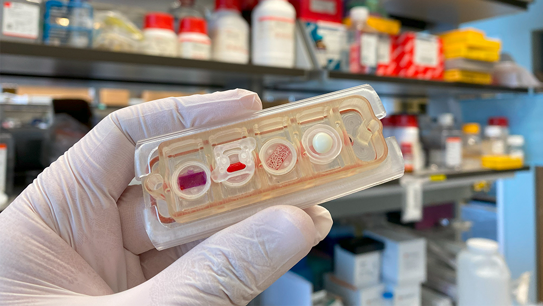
The segment joining the red cardboard box at [420, 56] and the yellow box at [470, 40] has a length of 0.175 m.
Given the yellow box at [470, 40] and point [36, 161], the farther one from the lens is the yellow box at [470, 40].
Relative to the camera, the red cardboard box at [420, 56] sits at a depth of 1.067 m.
The camera is separated from the white cardboard box at [402, 256] by 1.083 m.
Relative to the camera, the clear glass bottle at [445, 144] sits at a depth of 1.152 m.
Of the two, the jar with white cap at [362, 43] and point [23, 241], the one nearest the camera is point [23, 241].
